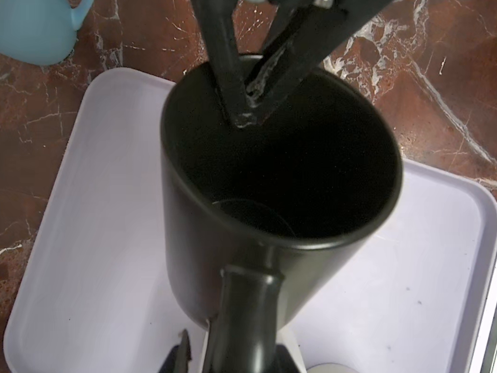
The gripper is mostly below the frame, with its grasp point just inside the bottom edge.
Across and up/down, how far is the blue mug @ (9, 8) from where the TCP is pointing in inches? Left by 5.8 in / up by 3.5 in.
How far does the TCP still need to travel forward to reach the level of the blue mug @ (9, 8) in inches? 7.0 in.
